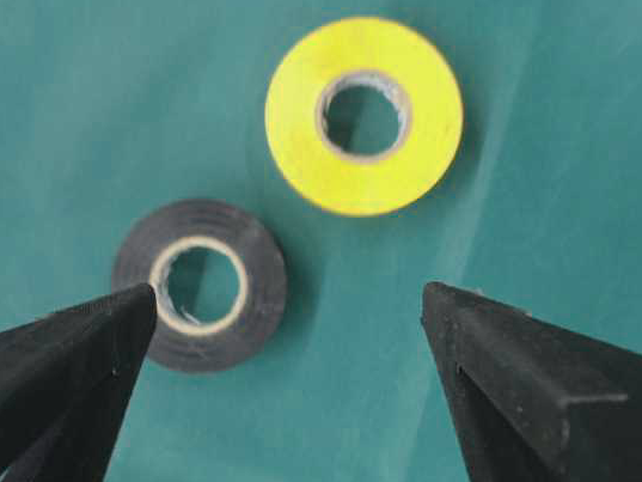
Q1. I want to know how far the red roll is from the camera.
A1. I don't see the red roll anywhere in the frame.

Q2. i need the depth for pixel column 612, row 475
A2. Close to 0.077 metres.

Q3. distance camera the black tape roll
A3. 0.295 metres, roughly.

